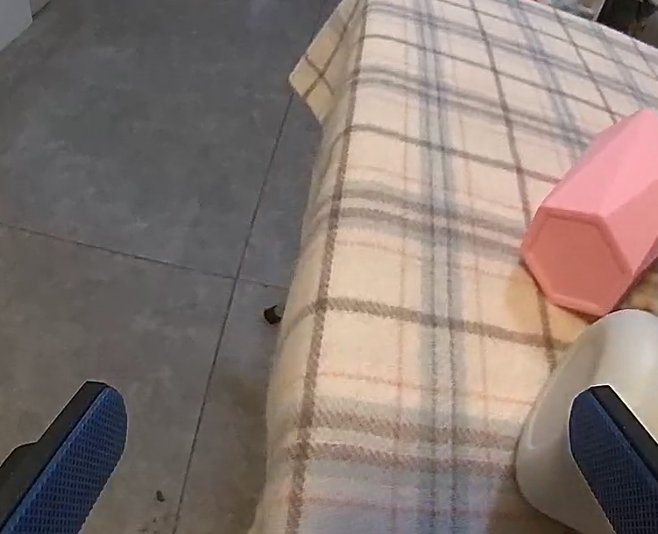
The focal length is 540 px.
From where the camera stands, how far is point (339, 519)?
0.148 meters

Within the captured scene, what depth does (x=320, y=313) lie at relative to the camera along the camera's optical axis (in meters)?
0.195

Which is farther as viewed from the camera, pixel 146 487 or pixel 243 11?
pixel 243 11

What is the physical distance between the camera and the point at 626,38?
17.57 inches

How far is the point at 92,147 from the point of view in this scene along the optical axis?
0.938m

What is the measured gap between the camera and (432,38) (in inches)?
13.54

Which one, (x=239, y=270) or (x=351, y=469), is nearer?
(x=351, y=469)

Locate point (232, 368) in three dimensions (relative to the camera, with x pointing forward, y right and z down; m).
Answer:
(0.730, -0.133, 0.142)

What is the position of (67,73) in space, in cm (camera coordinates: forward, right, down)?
(107.1, -60.3, -43.3)

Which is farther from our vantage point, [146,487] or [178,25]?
[178,25]

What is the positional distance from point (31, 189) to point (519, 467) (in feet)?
3.058

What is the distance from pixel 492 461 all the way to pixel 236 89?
109.0 centimetres

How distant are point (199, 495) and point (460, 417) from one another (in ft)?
1.753

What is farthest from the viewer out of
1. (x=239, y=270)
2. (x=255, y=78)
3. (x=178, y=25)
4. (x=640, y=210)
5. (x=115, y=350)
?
(x=178, y=25)

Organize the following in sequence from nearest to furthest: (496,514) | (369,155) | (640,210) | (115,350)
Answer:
(496,514), (640,210), (369,155), (115,350)

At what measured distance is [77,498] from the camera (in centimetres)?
8.4

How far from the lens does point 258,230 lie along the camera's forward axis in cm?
89.2

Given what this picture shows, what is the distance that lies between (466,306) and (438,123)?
4.63 inches

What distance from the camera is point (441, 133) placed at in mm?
274

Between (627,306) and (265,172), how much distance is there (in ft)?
2.727

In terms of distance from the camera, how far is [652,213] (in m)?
0.192

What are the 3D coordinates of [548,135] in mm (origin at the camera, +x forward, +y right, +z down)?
(298, 131, -78)

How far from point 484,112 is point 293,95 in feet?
2.979
